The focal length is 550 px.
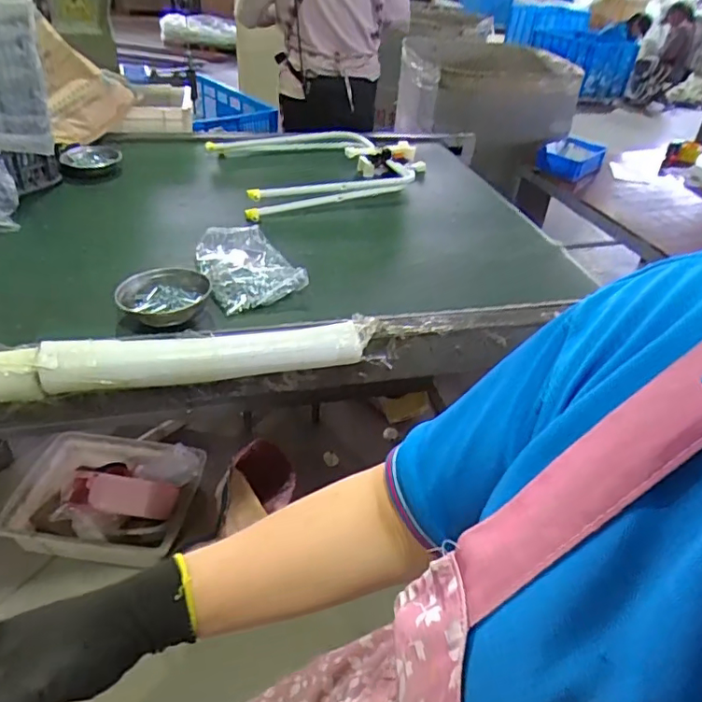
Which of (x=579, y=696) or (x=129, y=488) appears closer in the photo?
(x=579, y=696)

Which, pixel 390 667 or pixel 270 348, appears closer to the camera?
pixel 390 667

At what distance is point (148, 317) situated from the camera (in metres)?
0.894

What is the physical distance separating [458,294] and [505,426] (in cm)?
90.3

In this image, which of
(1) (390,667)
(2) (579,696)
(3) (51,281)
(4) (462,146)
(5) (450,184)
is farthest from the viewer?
(4) (462,146)

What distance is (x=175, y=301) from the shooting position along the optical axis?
971 mm

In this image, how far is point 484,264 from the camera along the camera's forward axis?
1261mm

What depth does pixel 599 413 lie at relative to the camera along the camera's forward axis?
0.742 ft

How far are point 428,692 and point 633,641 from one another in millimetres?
91

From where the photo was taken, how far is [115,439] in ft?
5.782

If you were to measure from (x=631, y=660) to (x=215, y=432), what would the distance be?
6.167 ft

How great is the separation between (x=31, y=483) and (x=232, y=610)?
151.3 cm

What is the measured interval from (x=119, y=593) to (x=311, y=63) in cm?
230.6

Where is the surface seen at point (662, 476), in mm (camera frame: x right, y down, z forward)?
(111, 45, 196)

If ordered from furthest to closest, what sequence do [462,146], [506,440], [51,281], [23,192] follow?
[462,146]
[23,192]
[51,281]
[506,440]

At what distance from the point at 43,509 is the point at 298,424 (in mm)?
819

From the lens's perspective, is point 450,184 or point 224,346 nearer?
point 224,346

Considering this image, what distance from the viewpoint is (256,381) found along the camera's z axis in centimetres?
93.5

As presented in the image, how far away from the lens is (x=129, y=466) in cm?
175.4

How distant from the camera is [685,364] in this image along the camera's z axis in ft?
0.701

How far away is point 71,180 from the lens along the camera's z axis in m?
1.372

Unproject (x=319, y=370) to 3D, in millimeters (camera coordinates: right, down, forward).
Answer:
(-54, 33, 958)

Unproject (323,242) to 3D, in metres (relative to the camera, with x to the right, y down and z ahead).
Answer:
(-0.065, -0.256, 1.294)
